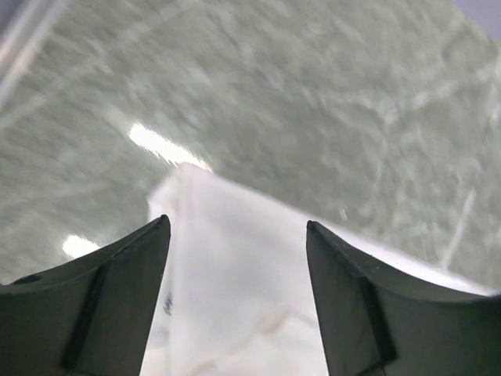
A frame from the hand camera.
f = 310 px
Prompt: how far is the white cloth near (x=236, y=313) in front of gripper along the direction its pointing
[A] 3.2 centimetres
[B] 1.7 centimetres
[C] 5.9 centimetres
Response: [B]

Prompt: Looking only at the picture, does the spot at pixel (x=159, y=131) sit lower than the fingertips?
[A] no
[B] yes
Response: [A]

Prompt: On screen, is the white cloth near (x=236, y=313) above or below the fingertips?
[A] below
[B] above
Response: [A]

